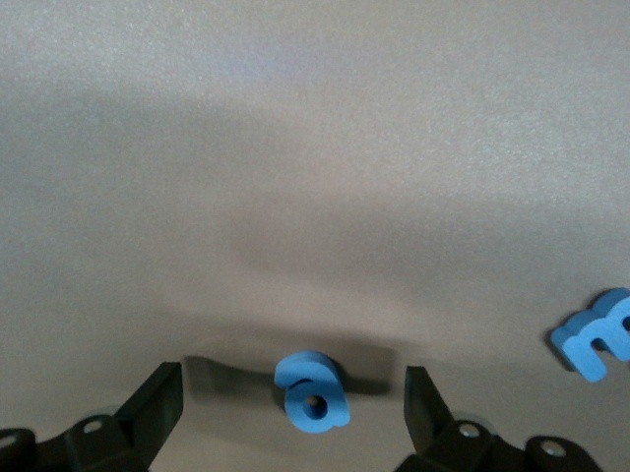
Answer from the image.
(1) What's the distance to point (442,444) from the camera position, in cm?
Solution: 9.8 centimeters from the camera.
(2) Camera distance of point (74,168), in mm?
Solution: I'd say 133 millimeters.
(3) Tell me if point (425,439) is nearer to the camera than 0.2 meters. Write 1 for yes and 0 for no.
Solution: 1
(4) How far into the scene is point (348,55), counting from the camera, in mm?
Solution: About 126 millimeters from the camera.
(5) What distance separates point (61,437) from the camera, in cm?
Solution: Roughly 10.6 centimeters from the viewpoint.
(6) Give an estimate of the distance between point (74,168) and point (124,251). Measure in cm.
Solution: That's roughly 3.3 centimeters.
